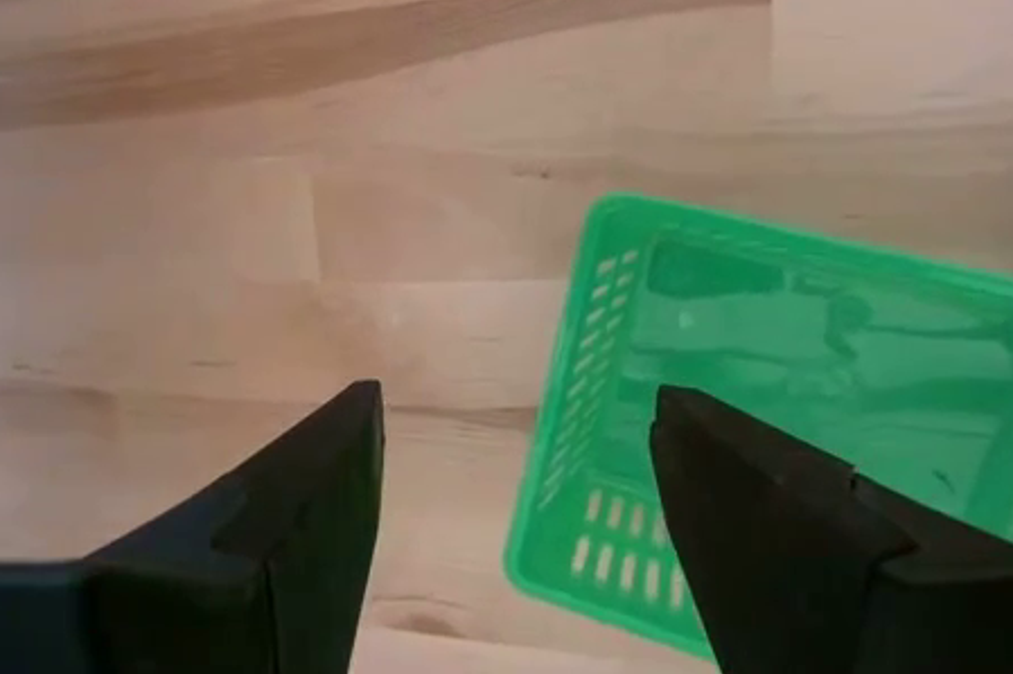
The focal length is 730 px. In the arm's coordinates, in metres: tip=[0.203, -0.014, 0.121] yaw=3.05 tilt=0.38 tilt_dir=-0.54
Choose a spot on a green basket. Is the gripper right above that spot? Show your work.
Green basket: at (982, 382)
Going straight down, the gripper lands at: (613, 283)
Gap right in the picture ≈ 0.102 m
Gap up in the picture ≈ -0.030 m
Picture right, in the arm's axes = (cos(yaw), sin(yaw)) = (cos(3.05), sin(3.05)) = (-0.996, 0.091)
Picture up, in the arm's axes = (-sin(yaw), cos(yaw)) = (-0.091, -0.996)
Move = gap right · picture right + gap up · picture up = 0.102 · (-0.996, 0.091) + (-0.030) · (-0.091, -0.996) = (-0.099, 0.039) m
Target = tip + move = (0.203, -0.014) + (-0.099, 0.039) = (0.104, 0.025) m
Length of the move = √((-0.099)² + 0.039²) = 0.106 m
Lined up (within 0.02 m)? 0.106 ≥ 0.02, so no
